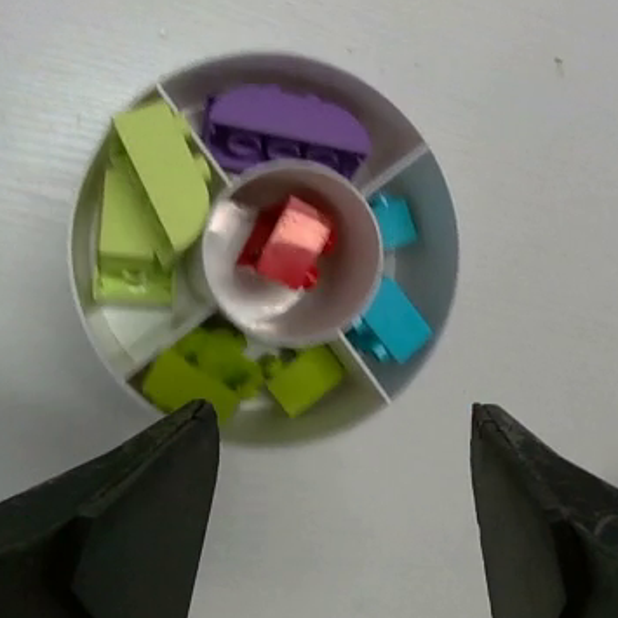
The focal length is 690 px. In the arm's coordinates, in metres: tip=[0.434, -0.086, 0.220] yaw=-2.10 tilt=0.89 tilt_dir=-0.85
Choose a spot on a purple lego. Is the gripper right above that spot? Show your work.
Purple lego: at (253, 124)
Going straight down, the gripper lands at: (239, 367)
Offset right in the image ≈ 0.004 m
Offset up in the image ≈ 0.092 m
Image right, in the arm's axes = (cos(yaw), sin(yaw)) = (cos(-2.10), sin(-2.10)) = (-0.505, -0.863)
Image up, in the arm's axes = (-sin(yaw), cos(yaw)) = (0.863, -0.505)
Move = offset right · image right + offset up · image up = 0.004 · (-0.505, -0.863) + 0.092 · (0.863, -0.505) = (0.077, -0.050) m
Goal = tip + move = (0.434, -0.086) + (0.077, -0.050) = (0.511, -0.136) m
Distance to move = √(0.077² + (-0.050)²) = 0.092 m
Lined up (within 0.02 m)? 0.092 ≥ 0.02, so no
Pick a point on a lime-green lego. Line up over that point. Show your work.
Lime-green lego: at (176, 382)
Going straight down, the gripper lands at: (239, 367)
Offset right in the image ≈ -0.025 m
Offset up in the image ≈ -0.003 m
Image right, in the arm's axes = (cos(yaw), sin(yaw)) = (cos(-2.10), sin(-2.10)) = (-0.505, -0.863)
Image up, in the arm's axes = (-sin(yaw), cos(yaw)) = (0.863, -0.505)
Move = offset right · image right + offset up · image up = -0.025 · (-0.505, -0.863) + (-0.003) · (0.863, -0.505) = (0.010, 0.023) m
Goal = tip + move = (0.434, -0.086) + (0.010, 0.023) = (0.444, -0.063) m
Distance to move = √(0.010² + 0.023²) = 0.025 m
Lined up before the move (within 0.02 m)? 0.025 ≥ 0.02, so no
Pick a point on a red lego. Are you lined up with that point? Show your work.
Red lego: at (293, 234)
Going straight down, the gripper lands at: (239, 367)
Offset right in the image ≈ 0.015 m
Offset up in the image ≈ 0.049 m
Image right, in the arm's axes = (cos(yaw), sin(yaw)) = (cos(-2.10), sin(-2.10)) = (-0.505, -0.863)
Image up, in the arm's axes = (-sin(yaw), cos(yaw)) = (0.863, -0.505)
Move = offset right · image right + offset up · image up = 0.015 · (-0.505, -0.863) + 0.049 · (0.863, -0.505) = (0.035, -0.038) m
Goal = tip + move = (0.434, -0.086) + (0.035, -0.038) = (0.469, -0.124) m
Distance to move = √(0.035² + (-0.038)²) = 0.052 m
Lined up (within 0.02 m)? 0.052 ≥ 0.02, so no
